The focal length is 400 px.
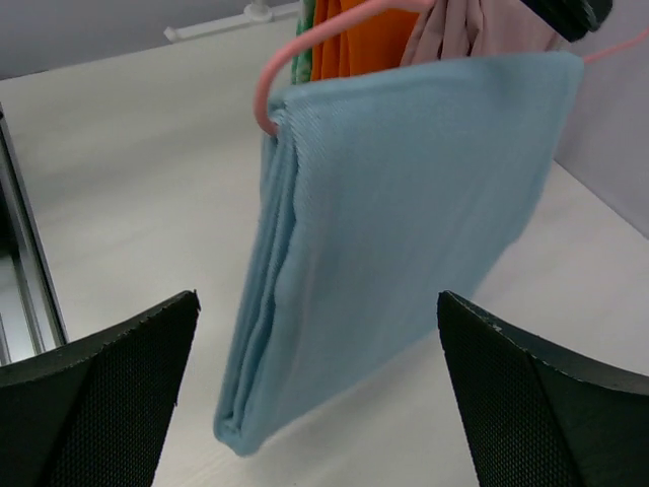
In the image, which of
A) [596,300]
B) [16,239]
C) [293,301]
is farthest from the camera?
[596,300]

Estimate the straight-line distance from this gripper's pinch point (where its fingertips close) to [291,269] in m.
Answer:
0.031

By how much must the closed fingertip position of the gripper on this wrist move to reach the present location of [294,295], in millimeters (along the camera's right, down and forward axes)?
(-10, 2, 36)

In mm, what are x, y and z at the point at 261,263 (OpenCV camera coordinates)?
(-28, 7, 179)

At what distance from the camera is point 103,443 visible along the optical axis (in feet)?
0.289

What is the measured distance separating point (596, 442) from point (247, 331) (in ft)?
0.526

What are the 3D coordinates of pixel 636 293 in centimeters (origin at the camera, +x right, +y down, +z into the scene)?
(39.4, 5.9, 49.6)

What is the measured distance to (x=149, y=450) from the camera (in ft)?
0.365

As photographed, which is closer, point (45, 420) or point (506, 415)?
point (45, 420)

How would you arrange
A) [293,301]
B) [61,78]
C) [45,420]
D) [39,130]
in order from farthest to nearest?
[61,78] > [39,130] > [293,301] > [45,420]

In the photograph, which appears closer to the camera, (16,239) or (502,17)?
(502,17)

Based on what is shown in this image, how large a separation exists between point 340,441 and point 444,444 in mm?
101

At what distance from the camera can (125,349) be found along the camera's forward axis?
9.7cm

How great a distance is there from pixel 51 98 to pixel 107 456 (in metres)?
0.674

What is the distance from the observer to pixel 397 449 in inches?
14.65

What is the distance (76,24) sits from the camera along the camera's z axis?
65.9cm

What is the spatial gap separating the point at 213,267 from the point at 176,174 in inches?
6.21

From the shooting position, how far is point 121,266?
0.450 m

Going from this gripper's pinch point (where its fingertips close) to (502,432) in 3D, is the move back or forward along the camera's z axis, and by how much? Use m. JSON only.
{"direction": "back", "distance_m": 0.051}

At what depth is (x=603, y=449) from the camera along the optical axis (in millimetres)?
63

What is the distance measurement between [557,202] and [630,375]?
574mm

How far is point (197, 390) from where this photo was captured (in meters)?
0.385

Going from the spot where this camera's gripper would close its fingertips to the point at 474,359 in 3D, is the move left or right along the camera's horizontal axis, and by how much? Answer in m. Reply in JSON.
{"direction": "right", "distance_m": 0.047}

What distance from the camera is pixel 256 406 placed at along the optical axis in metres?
0.228

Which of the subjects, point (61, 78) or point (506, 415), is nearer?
point (506, 415)

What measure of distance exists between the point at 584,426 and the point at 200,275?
0.429 meters

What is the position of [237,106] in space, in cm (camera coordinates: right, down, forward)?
(-13.6, -22.1, 62.1)
